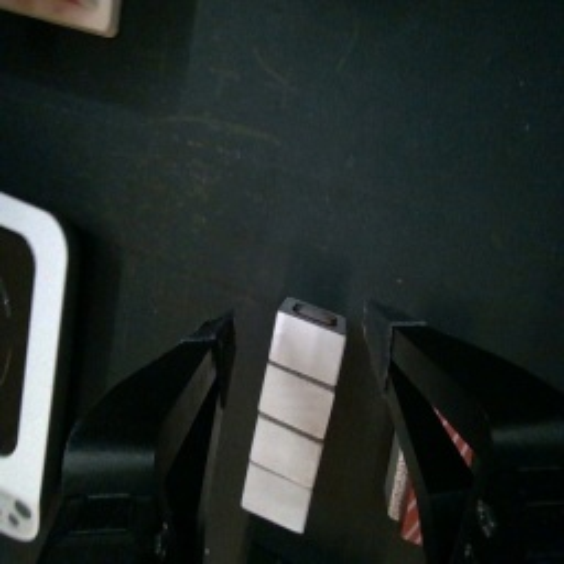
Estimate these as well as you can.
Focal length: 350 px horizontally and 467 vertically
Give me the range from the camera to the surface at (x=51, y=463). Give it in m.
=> About 0.235 m from the camera.
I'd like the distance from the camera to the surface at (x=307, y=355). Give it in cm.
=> Around 17.6 cm.
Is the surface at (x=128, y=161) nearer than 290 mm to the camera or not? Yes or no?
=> Yes.
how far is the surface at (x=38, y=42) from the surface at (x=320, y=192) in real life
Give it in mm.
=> My estimate is 197 mm.
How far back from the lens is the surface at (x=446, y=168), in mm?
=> Around 187 mm.
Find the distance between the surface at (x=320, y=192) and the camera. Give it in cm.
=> Somewhere near 20.0 cm.
